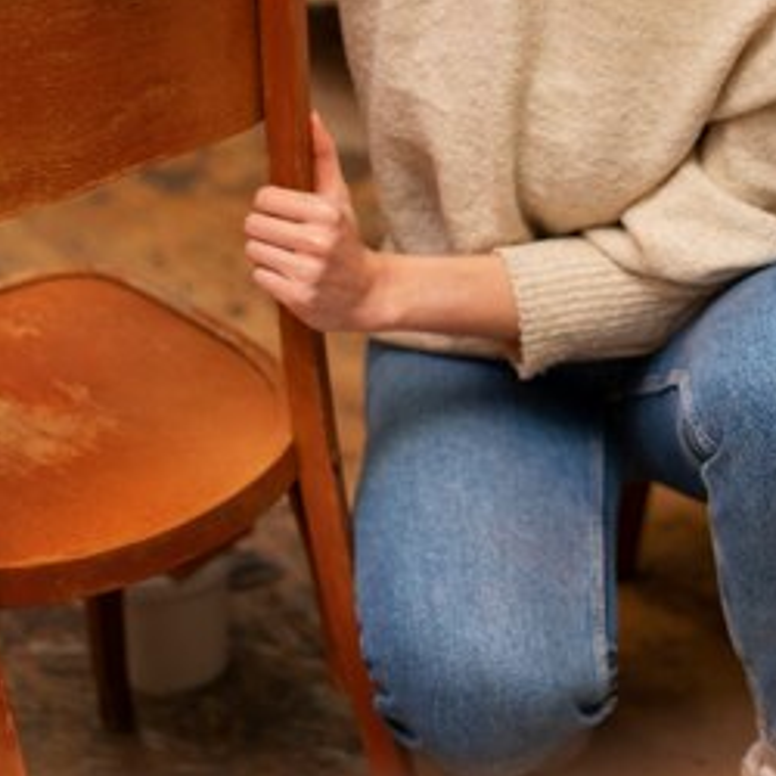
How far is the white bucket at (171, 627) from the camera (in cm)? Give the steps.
Opposite edges: (229, 558), (136, 693)
True size ≈ 13.0 cm
Size in the image = √((229 − 136)² + (693 − 558)²) = 164 px
Focal length ≈ 2200 px
Depth = focal length × true size / size in the image = 2200 × 13.0 / 164 = 174.4 cm
